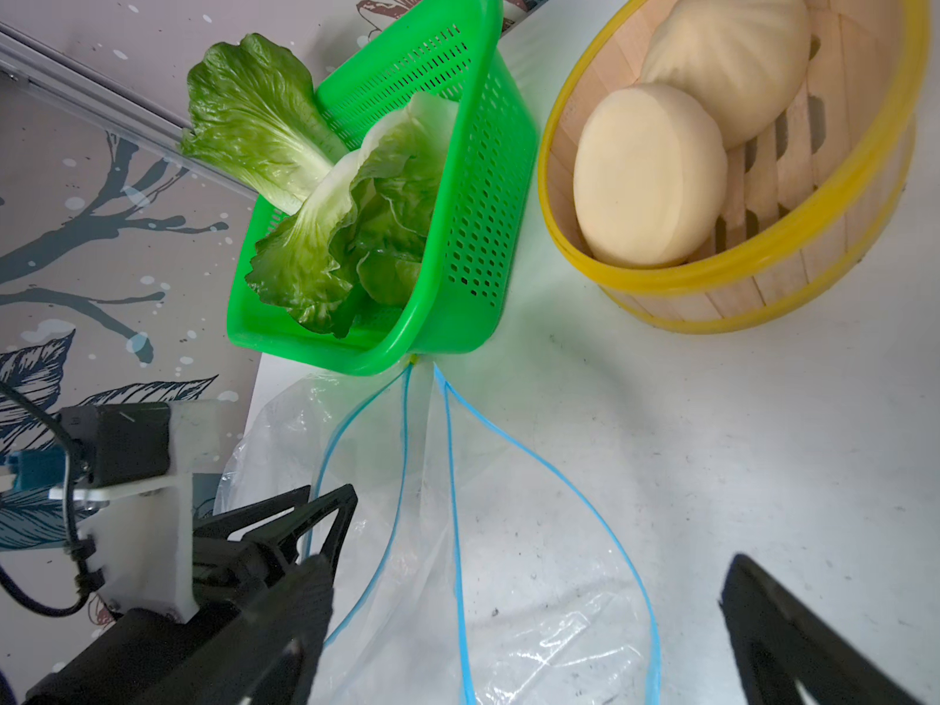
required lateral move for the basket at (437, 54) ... left
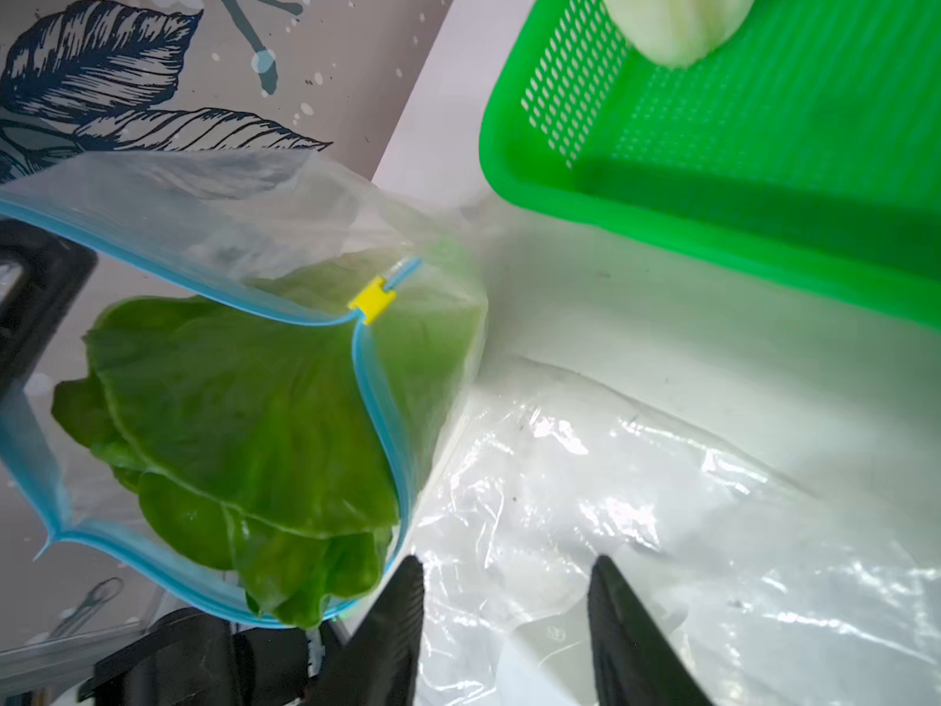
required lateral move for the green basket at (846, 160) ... right
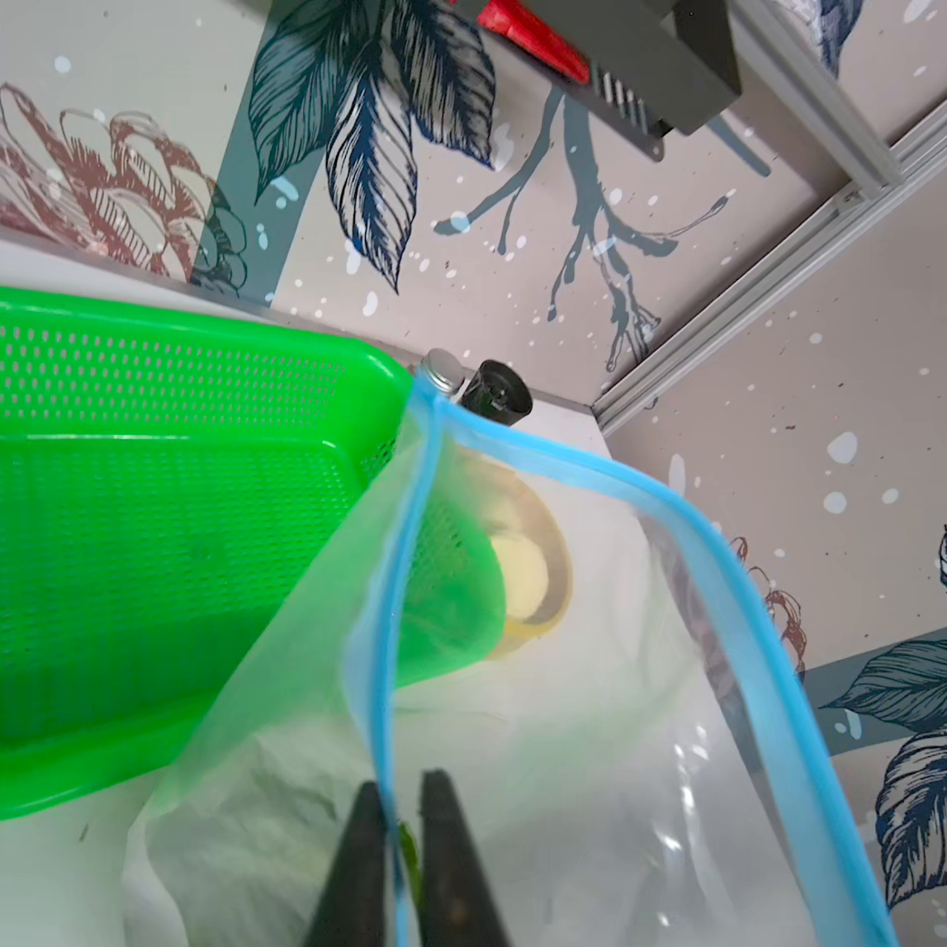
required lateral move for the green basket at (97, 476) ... left
